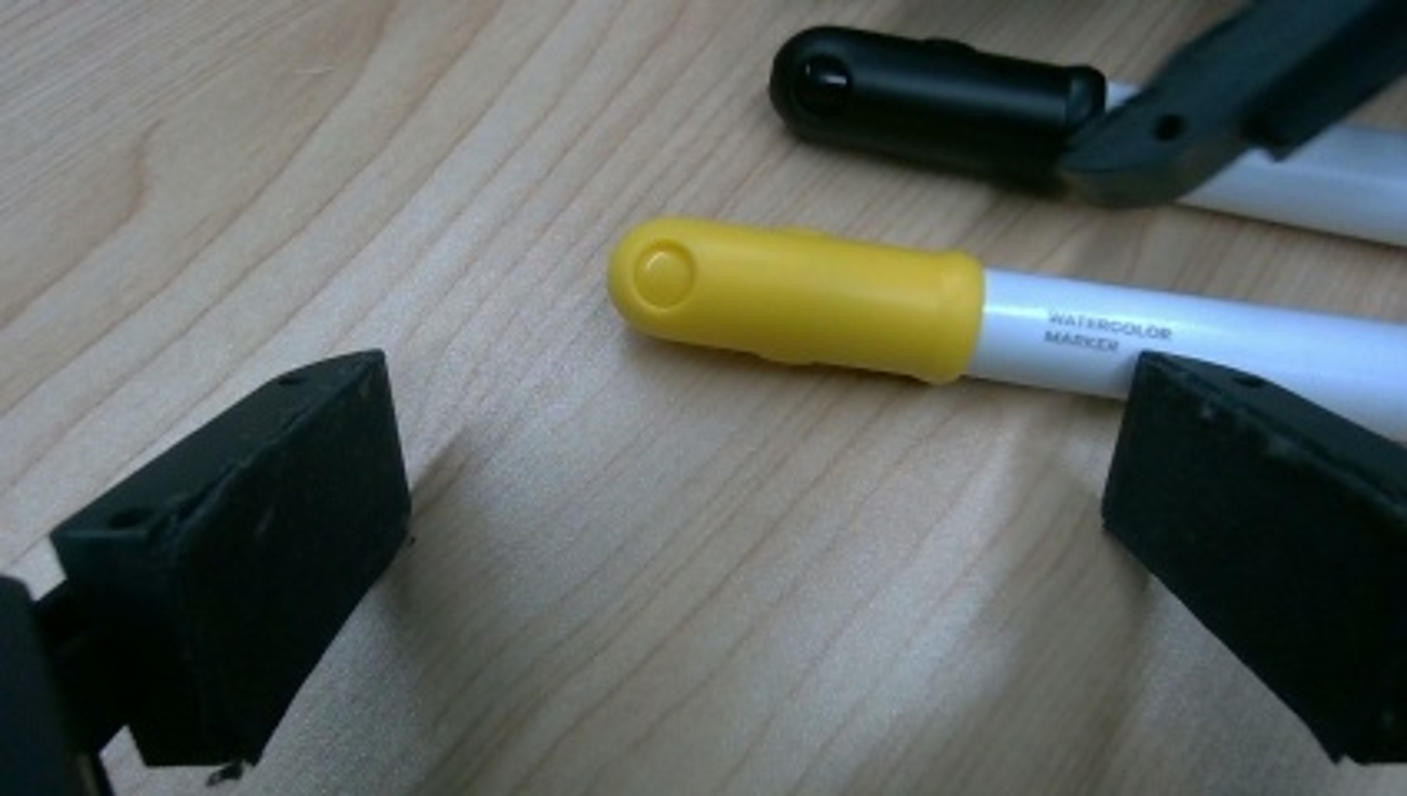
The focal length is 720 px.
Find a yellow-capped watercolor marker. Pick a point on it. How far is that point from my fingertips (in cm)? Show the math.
Where the fingertips would meet: at (768, 439), depth: about 11.2 cm
Yellow-capped watercolor marker: at (804, 296), depth: about 8.8 cm
Ahead = object depth - fingertip depth = 8.8 - 11.2 = -2.4 cm
Right of the fingertips: about 0.2 cm
Down from the fingertips: about -1.9 cm
Straight-line distance = sqrt(ahead^2 + right^2 + down^2) = sqrt((-2.4)^2 + 0.2^2 + (-1.9)^2) = 3.1 cm
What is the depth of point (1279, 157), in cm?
9.1
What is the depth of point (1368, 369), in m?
0.087
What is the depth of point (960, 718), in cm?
8.4
